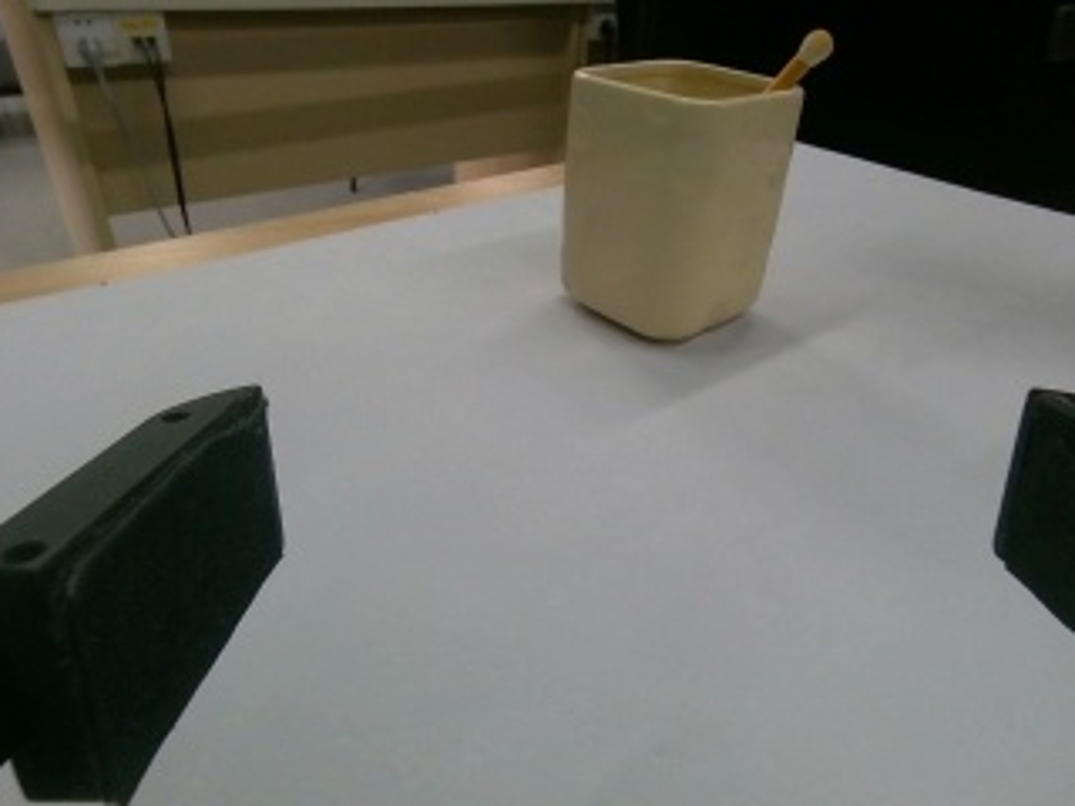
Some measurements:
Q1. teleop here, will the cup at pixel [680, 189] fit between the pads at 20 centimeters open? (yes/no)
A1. Yes

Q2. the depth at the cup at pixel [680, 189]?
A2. 30.2 centimeters

